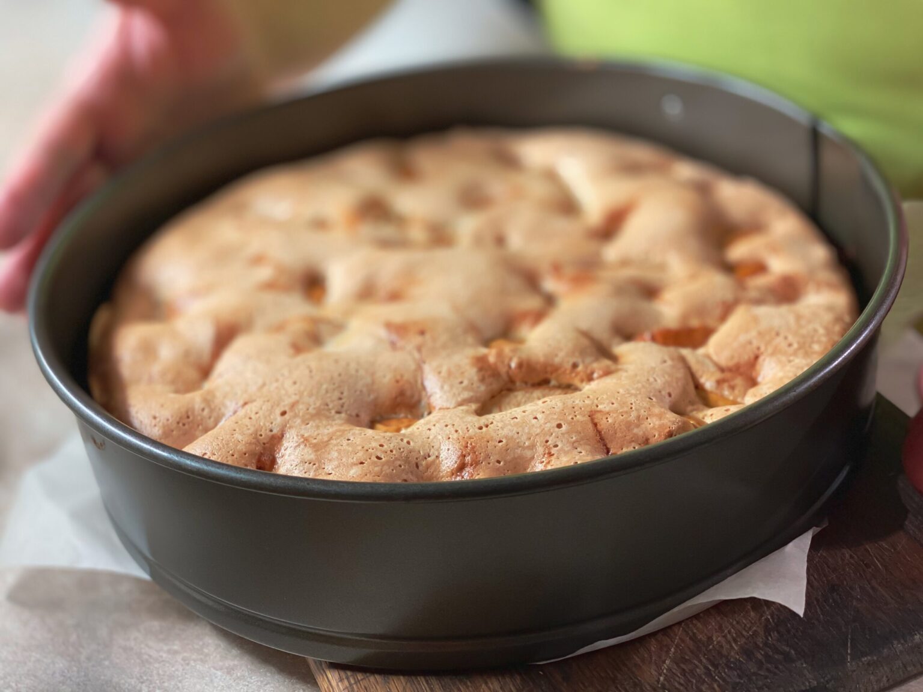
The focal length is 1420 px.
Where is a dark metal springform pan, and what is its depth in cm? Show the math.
Pixel: (500, 525)
Edge pixels: (100, 486), (888, 306)
Span in pixels = √((888 - 100)² + (486 - 306)²) = 808 px
Actual span ≈ 22.9 cm
Distance = focal length × actual span / span in pixels = 1420 × 22.9 / 808 = 40.2 cm
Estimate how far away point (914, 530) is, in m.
0.43
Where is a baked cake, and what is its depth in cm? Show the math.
Pixel: (466, 306)
Edge pixels: (95, 340), (843, 273)
Span in pixels = √((843 - 95)² + (340 - 273)²) = 751 px
Actual span ≈ 25.2 cm
Distance = focal length × actual span / span in pixels = 1420 × 25.2 / 751 = 47.6 cm
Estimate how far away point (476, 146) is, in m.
0.59
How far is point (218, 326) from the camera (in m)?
0.47
